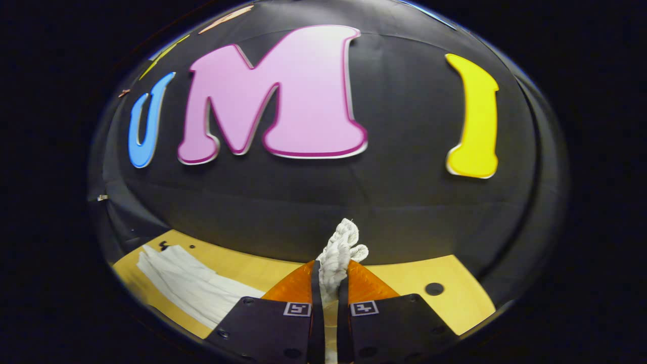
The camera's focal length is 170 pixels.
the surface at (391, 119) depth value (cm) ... 21.9
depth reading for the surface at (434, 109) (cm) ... 19.7
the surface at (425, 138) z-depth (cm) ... 22.9
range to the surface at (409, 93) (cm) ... 19.0
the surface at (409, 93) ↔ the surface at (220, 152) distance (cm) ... 35.1
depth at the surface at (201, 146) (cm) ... 24.5
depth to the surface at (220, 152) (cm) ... 25.6
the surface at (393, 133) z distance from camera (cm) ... 23.2
